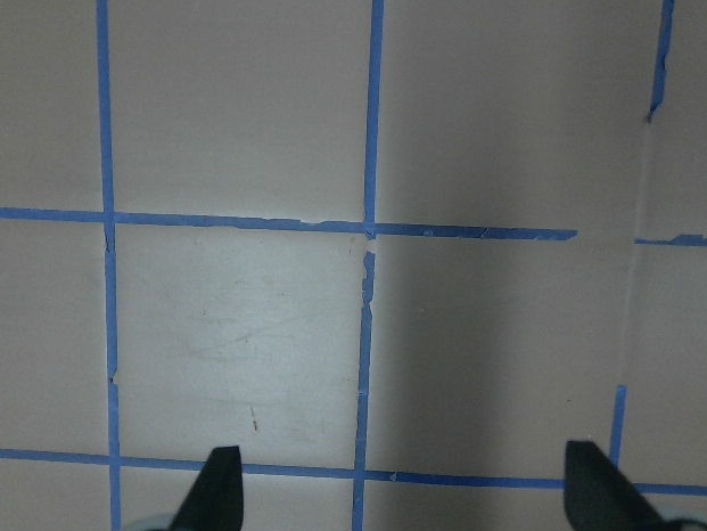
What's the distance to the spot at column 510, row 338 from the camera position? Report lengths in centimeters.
Looks like 49.0 cm.
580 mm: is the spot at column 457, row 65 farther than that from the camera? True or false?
False
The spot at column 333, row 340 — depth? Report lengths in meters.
About 0.496 m from the camera.
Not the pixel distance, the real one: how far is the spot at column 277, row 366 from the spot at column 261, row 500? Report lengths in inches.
About 5.5 in, straight-line.
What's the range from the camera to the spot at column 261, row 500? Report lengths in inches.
About 20.6 in.
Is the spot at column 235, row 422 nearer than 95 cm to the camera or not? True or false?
True
